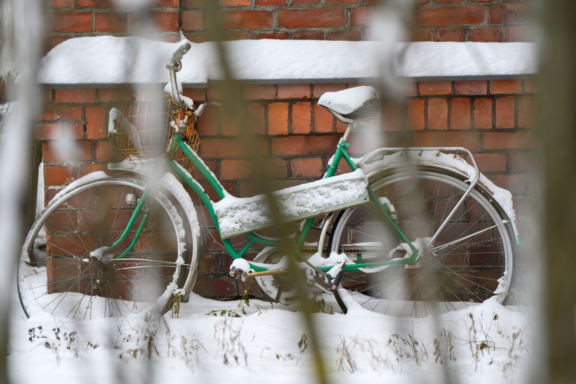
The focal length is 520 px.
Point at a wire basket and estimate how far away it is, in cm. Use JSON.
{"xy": [151, 130], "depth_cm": 173.0}
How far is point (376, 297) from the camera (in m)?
2.05
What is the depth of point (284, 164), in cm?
200.8
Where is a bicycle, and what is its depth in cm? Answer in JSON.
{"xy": [356, 209], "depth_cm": 200.6}
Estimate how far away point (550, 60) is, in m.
0.70
